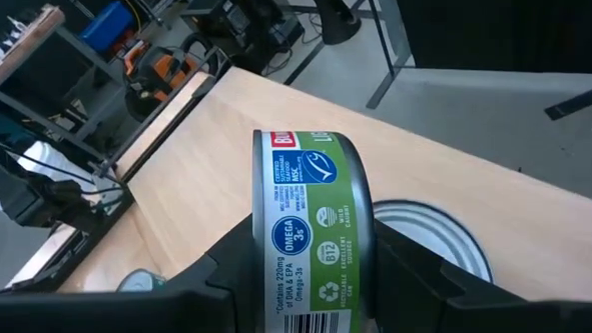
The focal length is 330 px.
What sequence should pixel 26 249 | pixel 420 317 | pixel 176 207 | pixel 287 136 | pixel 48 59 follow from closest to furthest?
pixel 420 317 → pixel 287 136 → pixel 176 207 → pixel 26 249 → pixel 48 59

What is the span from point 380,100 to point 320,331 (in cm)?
159.6

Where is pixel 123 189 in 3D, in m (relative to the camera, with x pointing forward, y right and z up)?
(0.637, -0.346, -0.046)

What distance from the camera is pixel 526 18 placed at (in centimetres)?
103.1

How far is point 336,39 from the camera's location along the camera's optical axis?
7.049ft

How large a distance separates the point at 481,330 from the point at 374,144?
0.193 metres

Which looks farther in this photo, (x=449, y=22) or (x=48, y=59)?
(x=48, y=59)

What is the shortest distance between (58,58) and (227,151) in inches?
129.24

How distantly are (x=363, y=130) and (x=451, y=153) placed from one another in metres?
0.067

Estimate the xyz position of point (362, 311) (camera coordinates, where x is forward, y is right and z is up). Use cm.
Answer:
(8.2, 1.7, -3.7)

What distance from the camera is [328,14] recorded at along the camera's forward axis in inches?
79.99

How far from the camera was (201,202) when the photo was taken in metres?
0.297

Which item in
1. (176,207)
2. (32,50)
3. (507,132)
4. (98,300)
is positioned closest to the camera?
(98,300)

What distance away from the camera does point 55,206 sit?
0.542 metres

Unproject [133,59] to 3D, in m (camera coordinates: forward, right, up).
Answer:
(2.014, -1.023, 0.674)

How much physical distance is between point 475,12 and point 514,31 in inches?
5.53

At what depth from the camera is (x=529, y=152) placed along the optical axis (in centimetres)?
111.4

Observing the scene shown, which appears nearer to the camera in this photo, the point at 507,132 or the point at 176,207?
the point at 176,207

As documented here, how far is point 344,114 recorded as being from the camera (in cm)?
26.7

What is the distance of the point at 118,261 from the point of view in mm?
560

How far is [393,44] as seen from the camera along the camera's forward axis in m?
1.476

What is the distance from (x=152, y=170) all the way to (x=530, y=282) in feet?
1.166

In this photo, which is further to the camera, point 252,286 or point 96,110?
point 96,110
